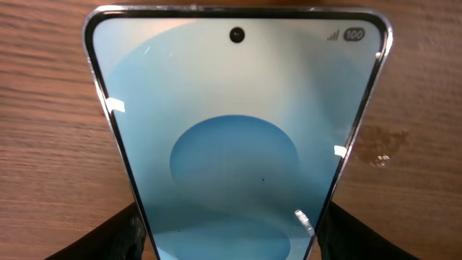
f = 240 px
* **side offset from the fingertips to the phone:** 0.2 centimetres right
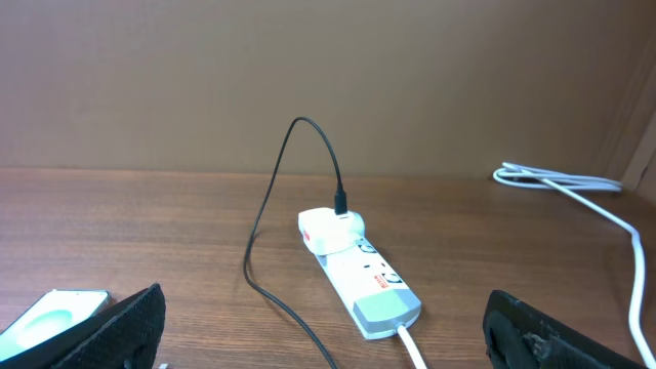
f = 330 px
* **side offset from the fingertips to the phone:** 25.1 centimetres left
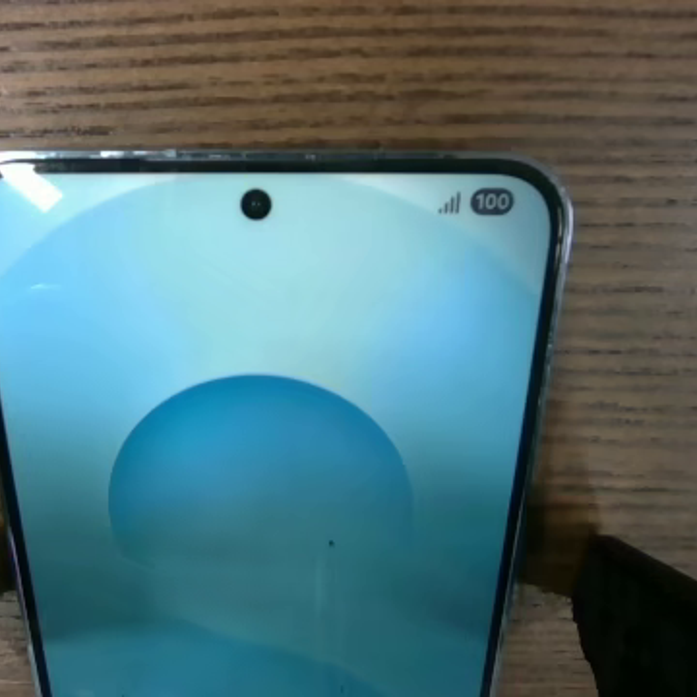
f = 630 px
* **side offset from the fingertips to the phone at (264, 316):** 0.1 centimetres left
